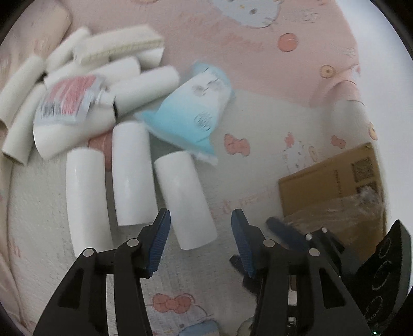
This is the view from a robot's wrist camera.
I'd like to know which is nearer the camera: the spot at pixel (148, 207) or the spot at pixel (205, 175). -> spot at pixel (148, 207)
Can you tell how far the spot at pixel (289, 149) is from the camera? [centimeters] Leave out the unit. -> 35.5
distance from camera to the cardboard box at (333, 189)? [centimeters] Leave out the unit. -> 18.7
For this image, is the spot at pixel (109, 283) less than 30 cm away from the camera? -> Yes.
From this vantage point, how far off is the blue wipes pack at (191, 114)? [centimeters] Leave out the unit. -> 18.3
From this vantage point, how far off is the spot at pixel (312, 211)? [centimeters] Leave out the unit. -> 21.8
Work out how far the spot at pixel (215, 277) is from the camera's viewpoint. [centimeters] Leave out the unit. -> 18.5
Distance of the cardboard box at (333, 189) relative to the blue wipes pack at (191, 114)? [centimeters] Leave out the unit. -> 24.0
